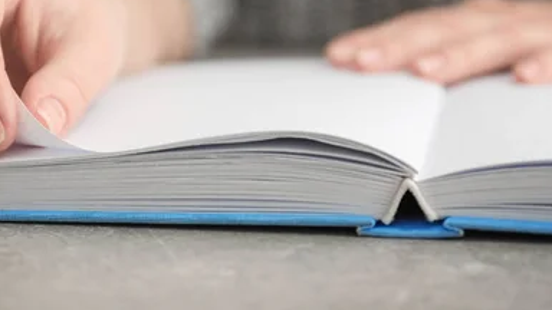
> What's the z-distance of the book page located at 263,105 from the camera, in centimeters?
47.5
